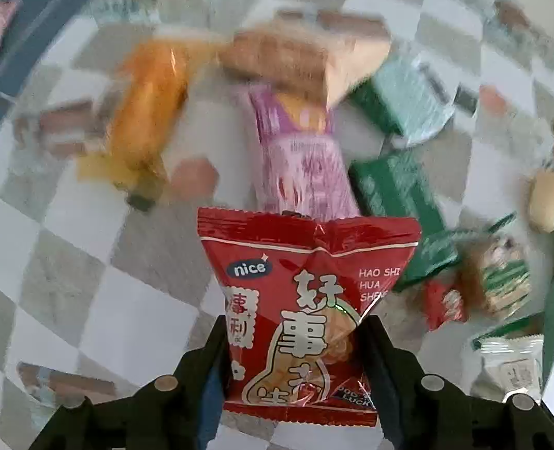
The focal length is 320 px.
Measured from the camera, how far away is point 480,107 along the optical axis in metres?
0.21

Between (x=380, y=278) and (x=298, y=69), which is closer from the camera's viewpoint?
(x=380, y=278)

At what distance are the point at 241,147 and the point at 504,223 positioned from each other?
0.18 metres

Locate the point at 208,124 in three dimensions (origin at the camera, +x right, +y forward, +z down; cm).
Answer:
(-4.5, 19.8, -6.6)

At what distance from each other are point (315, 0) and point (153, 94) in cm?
17.1

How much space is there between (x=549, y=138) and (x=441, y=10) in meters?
0.16

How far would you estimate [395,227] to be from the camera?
3.44 inches

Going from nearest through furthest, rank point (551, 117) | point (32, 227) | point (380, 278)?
point (380, 278), point (32, 227), point (551, 117)

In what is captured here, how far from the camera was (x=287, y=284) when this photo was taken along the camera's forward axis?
0.293ft

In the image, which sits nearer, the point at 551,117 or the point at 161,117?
the point at 161,117

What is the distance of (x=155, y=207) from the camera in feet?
0.61

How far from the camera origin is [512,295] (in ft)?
0.51

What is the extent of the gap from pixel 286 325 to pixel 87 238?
15.7cm

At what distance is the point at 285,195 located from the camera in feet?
0.50

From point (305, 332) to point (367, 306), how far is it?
0.066 feet

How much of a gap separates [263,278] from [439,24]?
291 mm

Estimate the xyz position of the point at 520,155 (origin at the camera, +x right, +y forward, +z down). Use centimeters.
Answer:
(19.8, 20.0, -6.0)

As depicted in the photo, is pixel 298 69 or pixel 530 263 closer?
pixel 298 69

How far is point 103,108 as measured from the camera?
16.0cm

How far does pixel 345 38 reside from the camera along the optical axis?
161 millimetres

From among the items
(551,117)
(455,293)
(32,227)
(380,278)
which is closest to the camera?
(380,278)

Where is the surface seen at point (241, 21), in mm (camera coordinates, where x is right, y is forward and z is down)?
(-31, 218, -164)

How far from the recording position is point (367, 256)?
88 mm
